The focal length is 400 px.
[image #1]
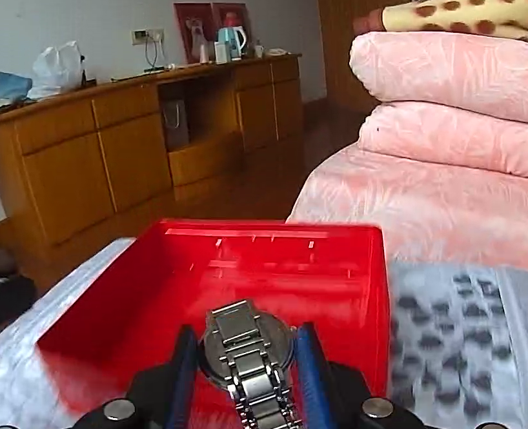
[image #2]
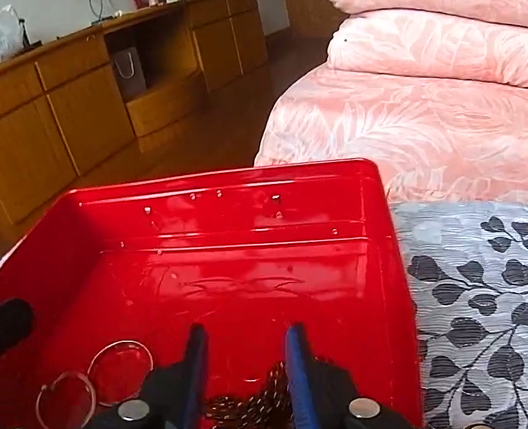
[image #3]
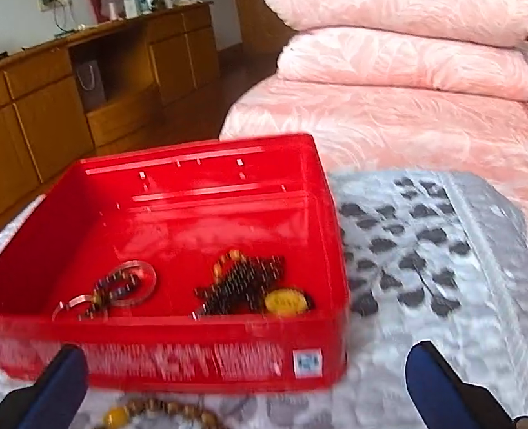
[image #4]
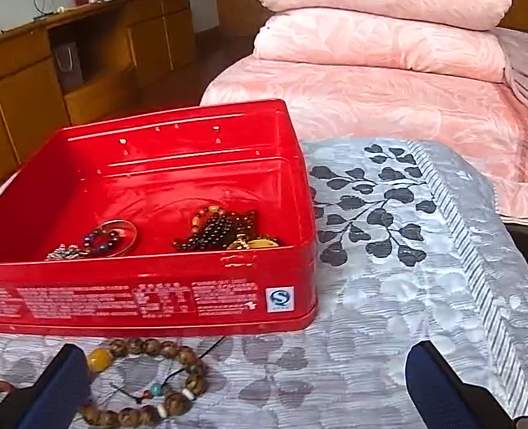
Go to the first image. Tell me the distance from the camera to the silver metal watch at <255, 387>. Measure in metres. About 0.10 meters
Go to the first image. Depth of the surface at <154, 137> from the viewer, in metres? About 1.89 meters
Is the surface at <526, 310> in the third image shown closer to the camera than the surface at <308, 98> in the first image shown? Yes
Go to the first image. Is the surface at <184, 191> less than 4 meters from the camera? Yes
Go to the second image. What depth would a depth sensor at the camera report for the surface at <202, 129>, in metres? About 1.96 meters
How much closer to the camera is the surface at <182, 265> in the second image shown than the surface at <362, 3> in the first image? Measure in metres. 3.23 meters
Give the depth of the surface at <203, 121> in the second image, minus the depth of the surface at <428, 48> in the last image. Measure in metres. 1.25 meters
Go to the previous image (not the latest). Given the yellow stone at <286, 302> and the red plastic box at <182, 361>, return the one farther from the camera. The yellow stone
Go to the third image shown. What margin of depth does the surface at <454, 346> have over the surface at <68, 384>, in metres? About 0.14 meters
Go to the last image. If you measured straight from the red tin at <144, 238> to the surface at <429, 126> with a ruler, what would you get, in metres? About 0.58 meters
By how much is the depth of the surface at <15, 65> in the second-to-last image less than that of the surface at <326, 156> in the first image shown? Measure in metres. 1.22 meters
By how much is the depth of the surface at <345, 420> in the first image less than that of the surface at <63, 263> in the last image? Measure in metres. 0.13 meters
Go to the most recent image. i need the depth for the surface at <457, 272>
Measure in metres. About 0.26 meters
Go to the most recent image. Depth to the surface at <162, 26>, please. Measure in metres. About 2.38 meters
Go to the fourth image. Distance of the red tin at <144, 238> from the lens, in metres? About 0.32 meters
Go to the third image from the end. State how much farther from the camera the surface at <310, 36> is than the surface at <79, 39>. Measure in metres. About 2.21 meters
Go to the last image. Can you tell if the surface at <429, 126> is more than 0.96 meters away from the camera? No
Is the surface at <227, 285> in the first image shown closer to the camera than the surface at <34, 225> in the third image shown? No
